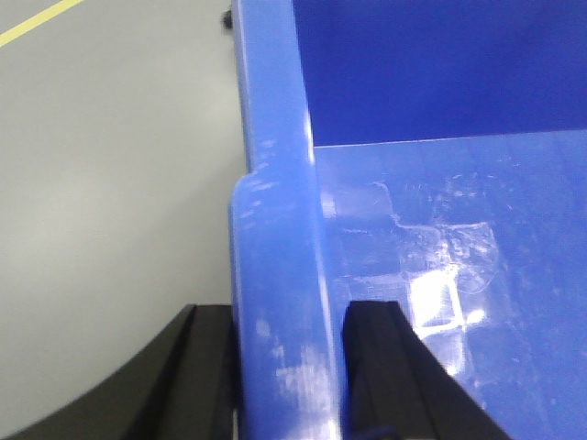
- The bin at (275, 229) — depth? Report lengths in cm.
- Depth: 10.9 centimeters.
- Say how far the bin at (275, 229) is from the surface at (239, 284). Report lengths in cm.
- It comes to 1.6 centimeters.
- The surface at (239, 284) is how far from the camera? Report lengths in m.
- Somewhere near 0.103 meters.
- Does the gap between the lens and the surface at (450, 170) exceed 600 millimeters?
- no
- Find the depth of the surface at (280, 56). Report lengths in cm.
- 12.8 centimeters from the camera.
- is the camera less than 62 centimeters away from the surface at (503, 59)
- yes
